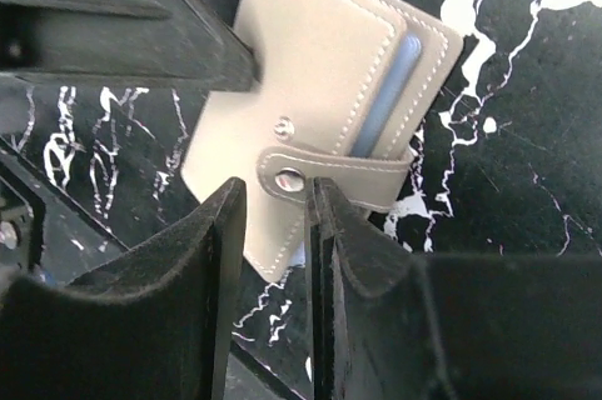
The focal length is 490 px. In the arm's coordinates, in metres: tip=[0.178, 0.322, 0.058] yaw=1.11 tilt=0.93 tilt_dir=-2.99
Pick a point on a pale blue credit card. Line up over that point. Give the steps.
Pale blue credit card: at (386, 96)
Spot straight below the gripper: (301, 177)
Error right in the image ≈ 0.025 m
Error up in the image ≈ 0.027 m
Image right, in the arm's axes = (cos(yaw), sin(yaw)) = (cos(1.11), sin(1.11)) = (0.445, 0.896)
Image up, in the arm's axes = (-sin(yaw), cos(yaw)) = (-0.896, 0.445)
Move = error right · image right + error up · image up = 0.025 · (0.445, 0.896) + 0.027 · (-0.896, 0.445) = (-0.013, 0.034) m
New position = tip + move = (0.178, 0.322) + (-0.013, 0.034) = (0.165, 0.356) m
Distance to move = √((-0.013)² + 0.034²) = 0.036 m
Lined up already (within 0.02 m)? 0.036 ≥ 0.02, so no
